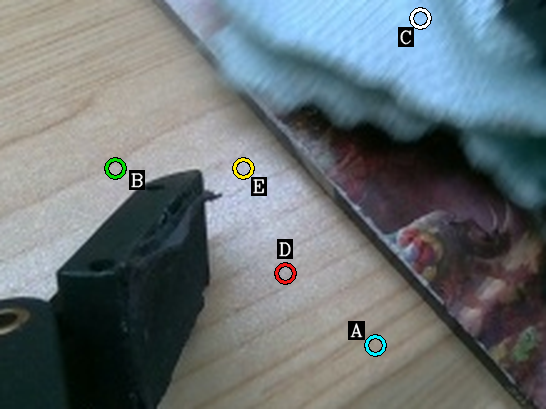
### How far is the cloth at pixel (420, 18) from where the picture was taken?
0.110 metres

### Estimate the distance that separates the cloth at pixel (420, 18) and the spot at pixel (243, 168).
0.049 metres

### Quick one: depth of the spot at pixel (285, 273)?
0.107 metres

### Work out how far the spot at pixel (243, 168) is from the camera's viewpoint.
0.116 metres

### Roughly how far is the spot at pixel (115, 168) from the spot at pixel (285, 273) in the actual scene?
0.042 metres

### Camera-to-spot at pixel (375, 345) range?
0.102 metres

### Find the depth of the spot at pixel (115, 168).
0.116 metres

